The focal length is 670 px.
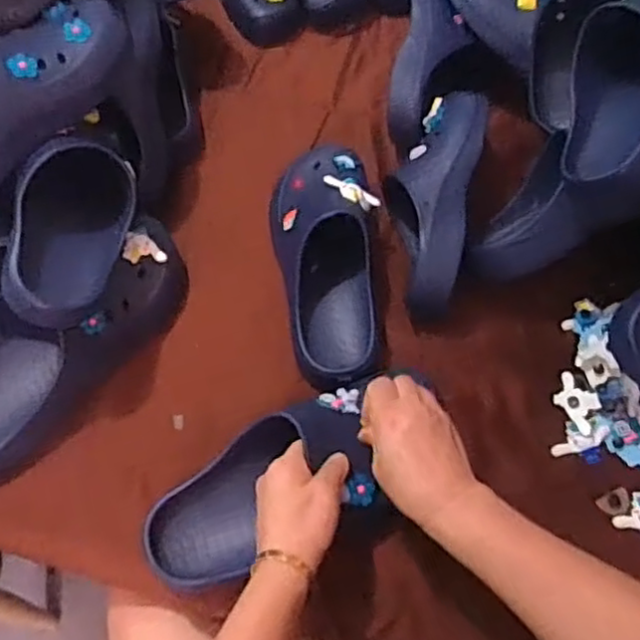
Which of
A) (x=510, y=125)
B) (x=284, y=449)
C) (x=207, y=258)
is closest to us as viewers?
(x=284, y=449)

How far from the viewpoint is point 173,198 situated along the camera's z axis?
76.1 cm

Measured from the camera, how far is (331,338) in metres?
0.671

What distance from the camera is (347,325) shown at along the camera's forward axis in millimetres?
675

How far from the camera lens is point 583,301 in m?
0.721

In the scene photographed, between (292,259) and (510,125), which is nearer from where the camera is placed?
(292,259)

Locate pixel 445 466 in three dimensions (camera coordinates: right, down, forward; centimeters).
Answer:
(9.3, 10.5, 50.8)

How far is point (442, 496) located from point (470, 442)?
17.4cm

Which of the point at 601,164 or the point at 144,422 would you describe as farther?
the point at 144,422

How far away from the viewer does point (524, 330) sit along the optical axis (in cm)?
71.2

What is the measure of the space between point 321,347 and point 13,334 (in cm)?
30.1

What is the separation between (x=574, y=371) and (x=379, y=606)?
295mm

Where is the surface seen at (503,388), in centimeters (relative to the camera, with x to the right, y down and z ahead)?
(18.5, 6.6, 68.7)

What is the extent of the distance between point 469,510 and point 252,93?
612mm

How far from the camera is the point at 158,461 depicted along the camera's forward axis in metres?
0.659

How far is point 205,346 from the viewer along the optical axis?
0.698 metres

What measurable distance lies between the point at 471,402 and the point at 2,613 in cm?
90.9

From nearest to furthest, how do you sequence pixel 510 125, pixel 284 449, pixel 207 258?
1. pixel 284 449
2. pixel 207 258
3. pixel 510 125

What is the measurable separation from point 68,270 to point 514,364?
446 mm

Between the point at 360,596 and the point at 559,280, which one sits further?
the point at 559,280

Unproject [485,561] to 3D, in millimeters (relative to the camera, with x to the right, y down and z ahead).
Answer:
(115, 164, 486)

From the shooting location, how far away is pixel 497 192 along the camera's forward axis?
2.683ft

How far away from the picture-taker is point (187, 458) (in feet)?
2.167
